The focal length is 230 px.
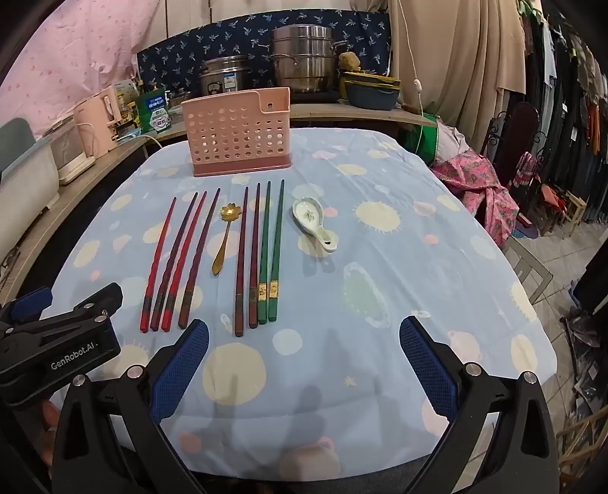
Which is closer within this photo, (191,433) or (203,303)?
(191,433)

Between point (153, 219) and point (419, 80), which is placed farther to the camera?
point (419, 80)

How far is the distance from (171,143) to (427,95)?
4.230 feet

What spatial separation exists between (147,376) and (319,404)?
123 millimetres

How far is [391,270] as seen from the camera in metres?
0.23

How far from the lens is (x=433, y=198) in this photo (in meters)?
0.34

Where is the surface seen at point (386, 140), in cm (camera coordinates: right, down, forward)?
(21.3, -30.2, 54.3)

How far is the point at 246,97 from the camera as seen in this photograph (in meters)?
0.30

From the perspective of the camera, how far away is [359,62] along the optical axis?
798 millimetres

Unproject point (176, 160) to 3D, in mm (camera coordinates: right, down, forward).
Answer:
(-298, -218, 454)

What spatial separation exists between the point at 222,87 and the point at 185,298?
3.268ft

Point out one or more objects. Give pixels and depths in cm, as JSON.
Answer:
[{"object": "gold flower spoon", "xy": [224, 239], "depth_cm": 26.8}, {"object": "white ceramic spoon", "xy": [314, 220], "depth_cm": 28.6}, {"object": "pink perforated utensil holder", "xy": [238, 135], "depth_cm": 34.6}]

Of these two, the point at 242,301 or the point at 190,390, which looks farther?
the point at 242,301

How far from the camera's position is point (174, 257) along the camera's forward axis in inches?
9.74

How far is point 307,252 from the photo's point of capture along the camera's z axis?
0.25m

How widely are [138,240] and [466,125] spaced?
151.9cm

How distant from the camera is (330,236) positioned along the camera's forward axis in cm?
26.8

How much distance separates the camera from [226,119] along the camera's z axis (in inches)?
12.73
